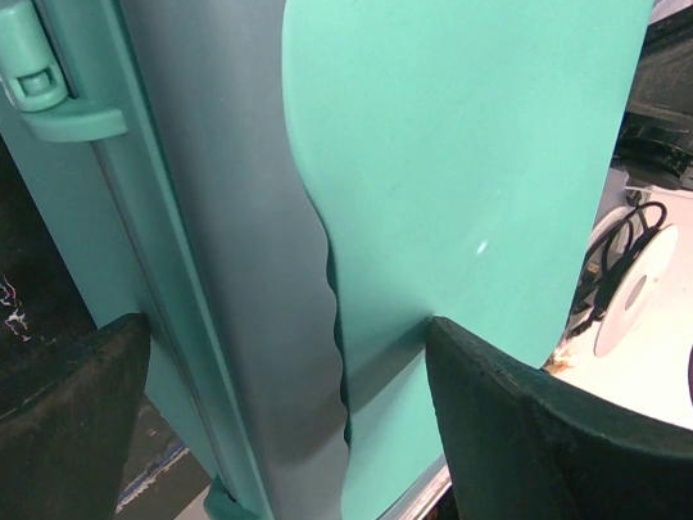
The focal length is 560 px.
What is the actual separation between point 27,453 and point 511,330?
0.16 meters

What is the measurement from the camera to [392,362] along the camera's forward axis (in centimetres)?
14.5

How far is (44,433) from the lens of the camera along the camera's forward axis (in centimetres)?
8.2

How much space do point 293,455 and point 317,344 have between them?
31 millimetres

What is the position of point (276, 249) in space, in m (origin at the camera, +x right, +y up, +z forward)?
(-0.013, 0.002, 0.098)

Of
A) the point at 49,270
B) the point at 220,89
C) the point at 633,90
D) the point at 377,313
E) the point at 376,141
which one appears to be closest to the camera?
the point at 220,89

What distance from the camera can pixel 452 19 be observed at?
10.5cm

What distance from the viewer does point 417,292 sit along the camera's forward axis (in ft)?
0.46

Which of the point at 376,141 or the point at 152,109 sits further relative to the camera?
the point at 376,141

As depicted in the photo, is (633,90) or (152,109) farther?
(633,90)

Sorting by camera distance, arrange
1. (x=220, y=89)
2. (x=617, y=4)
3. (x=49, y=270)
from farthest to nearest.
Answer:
(x=49, y=270) > (x=617, y=4) > (x=220, y=89)

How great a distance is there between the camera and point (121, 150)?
3.42 inches

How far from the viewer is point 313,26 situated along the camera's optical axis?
0.271ft

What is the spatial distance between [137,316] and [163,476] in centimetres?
24.7

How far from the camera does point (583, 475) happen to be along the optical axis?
0.07 m

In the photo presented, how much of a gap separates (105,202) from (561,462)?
8.9cm

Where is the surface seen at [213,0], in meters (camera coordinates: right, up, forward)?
(-0.017, 0.034, 0.070)

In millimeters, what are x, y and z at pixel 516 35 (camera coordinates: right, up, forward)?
(36, 48, 122)

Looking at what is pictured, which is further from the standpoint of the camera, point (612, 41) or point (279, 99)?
point (612, 41)

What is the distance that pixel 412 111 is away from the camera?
108 millimetres

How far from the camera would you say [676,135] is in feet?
1.26

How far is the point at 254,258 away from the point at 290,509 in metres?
0.08

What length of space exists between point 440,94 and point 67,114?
0.228 ft
